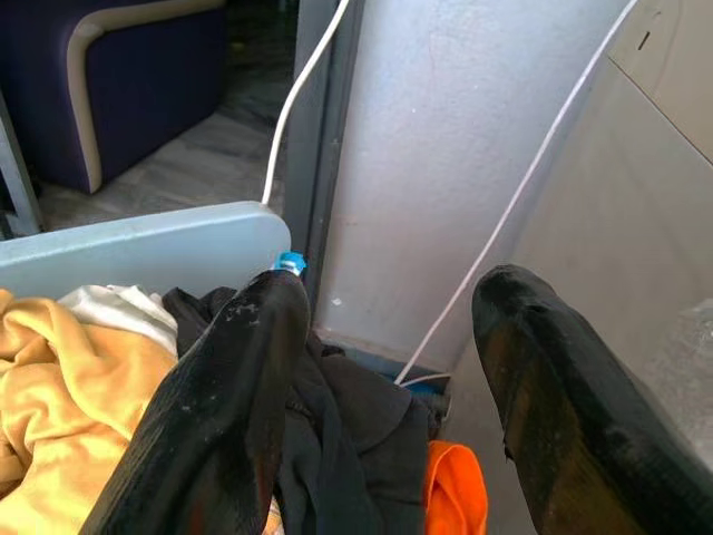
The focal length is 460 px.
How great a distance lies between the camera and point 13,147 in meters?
0.963

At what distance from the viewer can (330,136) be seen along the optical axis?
71.9 centimetres

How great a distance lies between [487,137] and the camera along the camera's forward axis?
72.3 cm

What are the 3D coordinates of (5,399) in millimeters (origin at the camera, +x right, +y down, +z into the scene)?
(-160, 59, 202)

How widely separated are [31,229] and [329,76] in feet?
2.707

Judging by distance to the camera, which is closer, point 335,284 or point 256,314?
point 256,314

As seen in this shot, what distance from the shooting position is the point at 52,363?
0.724 ft

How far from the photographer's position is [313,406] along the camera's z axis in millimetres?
246

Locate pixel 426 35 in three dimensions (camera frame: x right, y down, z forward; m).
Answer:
(0.096, -0.339, 0.649)

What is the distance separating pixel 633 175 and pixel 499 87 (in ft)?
1.071

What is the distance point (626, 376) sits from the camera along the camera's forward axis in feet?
0.207

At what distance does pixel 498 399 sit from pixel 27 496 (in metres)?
0.192

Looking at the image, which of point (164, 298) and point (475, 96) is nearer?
point (164, 298)

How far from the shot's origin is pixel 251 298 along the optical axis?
0.080 meters

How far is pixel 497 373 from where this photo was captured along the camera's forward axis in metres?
0.091

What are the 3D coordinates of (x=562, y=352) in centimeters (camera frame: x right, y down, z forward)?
(3.0, 1.2, 6.6)

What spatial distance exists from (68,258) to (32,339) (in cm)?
9.5

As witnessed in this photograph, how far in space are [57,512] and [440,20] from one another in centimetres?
68.2

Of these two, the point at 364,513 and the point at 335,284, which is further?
the point at 335,284

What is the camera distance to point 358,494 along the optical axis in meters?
0.223

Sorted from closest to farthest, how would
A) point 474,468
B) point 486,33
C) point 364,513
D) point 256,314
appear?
point 256,314
point 364,513
point 474,468
point 486,33

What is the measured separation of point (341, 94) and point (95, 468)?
0.610m

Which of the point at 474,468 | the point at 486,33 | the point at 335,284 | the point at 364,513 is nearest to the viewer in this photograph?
the point at 364,513
